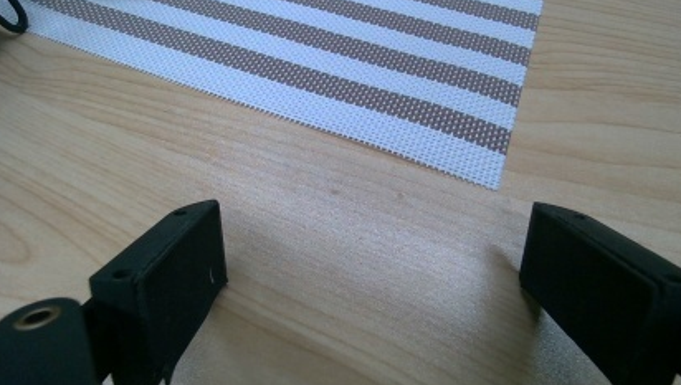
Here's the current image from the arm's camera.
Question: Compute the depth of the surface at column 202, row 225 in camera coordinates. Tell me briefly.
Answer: The surface at column 202, row 225 sits 3.0 inches from the camera.

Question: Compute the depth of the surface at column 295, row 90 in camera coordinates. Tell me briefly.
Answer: The surface at column 295, row 90 sits 5.3 inches from the camera.

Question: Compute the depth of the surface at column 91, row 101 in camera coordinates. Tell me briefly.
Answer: The surface at column 91, row 101 sits 5.2 inches from the camera.

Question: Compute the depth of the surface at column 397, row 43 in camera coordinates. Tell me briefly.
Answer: The surface at column 397, row 43 sits 5.8 inches from the camera.

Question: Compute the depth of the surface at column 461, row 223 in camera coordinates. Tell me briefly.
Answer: The surface at column 461, row 223 sits 4.3 inches from the camera.

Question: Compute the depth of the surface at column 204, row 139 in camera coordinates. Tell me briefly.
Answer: The surface at column 204, row 139 sits 4.9 inches from the camera.

